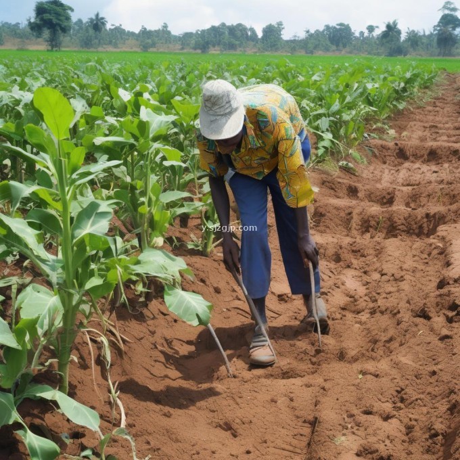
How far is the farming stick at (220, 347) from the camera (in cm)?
333.0
